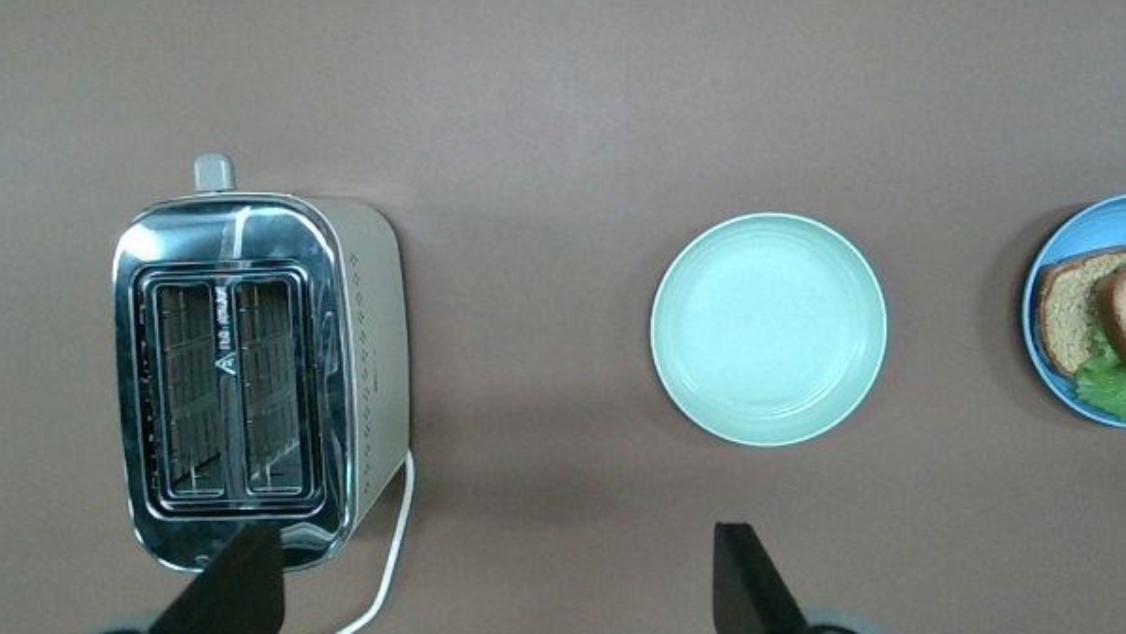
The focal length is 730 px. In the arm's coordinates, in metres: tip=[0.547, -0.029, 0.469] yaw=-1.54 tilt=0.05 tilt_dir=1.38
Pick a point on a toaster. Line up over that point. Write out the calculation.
Toaster: pixel (263, 317)
Where the gripper would land: (561, 289)
Offset right in the image: about -0.194 m
Offset up in the image: about 0.002 m
Image right, in the arm's axes = (cos(yaw), sin(yaw)) = (cos(-1.54), sin(-1.54)) = (0.031, -1.000)
Image up, in the arm's axes = (-sin(yaw), cos(yaw)) = (1.000, 0.031)
Move = offset right * image right + offset up * image up = -0.194 * (0.031, -1.000) + 0.002 * (1.000, 0.031) = (-0.004, 0.194) m
New position = tip + move = (0.547, -0.029) + (-0.004, 0.194) = (0.543, 0.165) m
Length of the move = sqrt((-0.004)^2 + 0.194^2) = 0.194 m
Lined up to begin with (within 0.02 m)? 0.194 >= 0.02, so no
